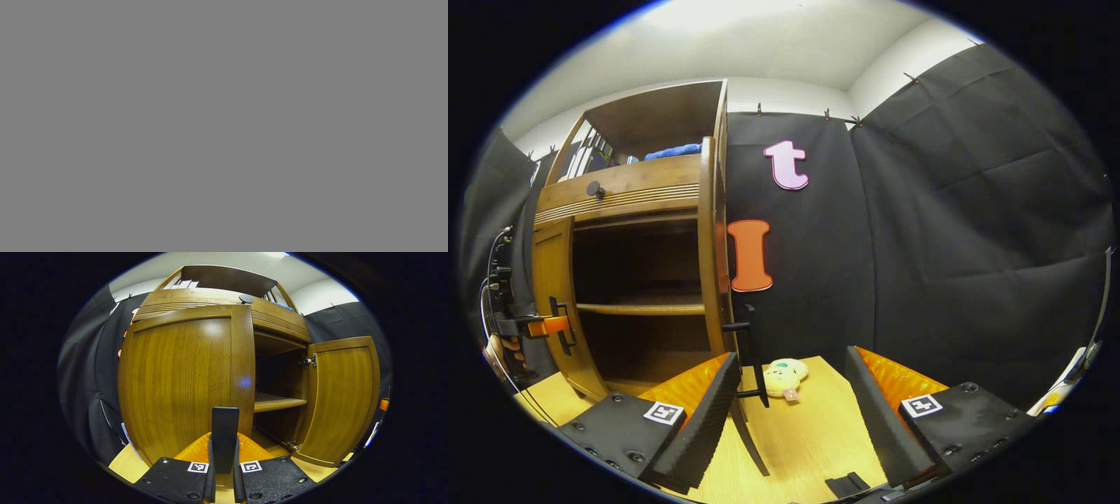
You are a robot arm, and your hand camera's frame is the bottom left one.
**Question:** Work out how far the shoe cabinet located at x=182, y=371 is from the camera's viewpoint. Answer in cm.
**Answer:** 17.3

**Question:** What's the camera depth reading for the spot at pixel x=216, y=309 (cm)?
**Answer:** 15.7

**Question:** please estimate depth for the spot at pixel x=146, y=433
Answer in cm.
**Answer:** 18.2

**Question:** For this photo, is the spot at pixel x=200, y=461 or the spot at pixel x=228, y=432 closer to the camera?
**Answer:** spot at pixel x=200, y=461

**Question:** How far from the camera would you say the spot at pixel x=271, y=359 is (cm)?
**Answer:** 52.1

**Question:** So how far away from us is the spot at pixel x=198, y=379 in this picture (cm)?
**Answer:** 17.0

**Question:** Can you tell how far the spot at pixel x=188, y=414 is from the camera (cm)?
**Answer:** 17.2

